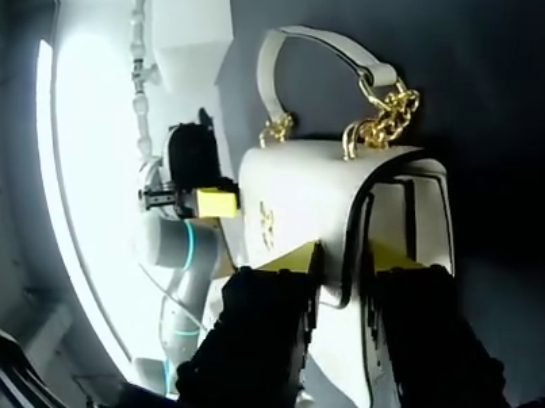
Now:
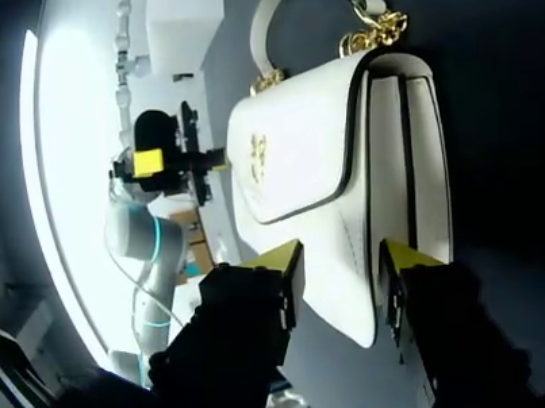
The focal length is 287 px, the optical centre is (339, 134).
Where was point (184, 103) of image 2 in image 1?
[202, 109]
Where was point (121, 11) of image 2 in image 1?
[134, 19]
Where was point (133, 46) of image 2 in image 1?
[148, 54]
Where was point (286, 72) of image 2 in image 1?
[295, 118]
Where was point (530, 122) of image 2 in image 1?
[544, 233]
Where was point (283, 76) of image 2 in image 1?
[291, 125]
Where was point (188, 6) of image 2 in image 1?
[196, 28]
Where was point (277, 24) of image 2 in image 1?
[284, 62]
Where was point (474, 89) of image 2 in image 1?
[489, 187]
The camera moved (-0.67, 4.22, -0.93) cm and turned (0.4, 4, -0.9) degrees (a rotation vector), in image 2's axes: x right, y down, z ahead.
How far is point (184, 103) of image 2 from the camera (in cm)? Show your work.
Match in image 1: (202, 109)
Lens distortion: too large to triangulate
Depth by eye: about 166.3 cm
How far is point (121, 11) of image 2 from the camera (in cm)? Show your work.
Match in image 1: (134, 19)
Lens distortion: too large to triangulate
Depth by eye: about 157.9 cm
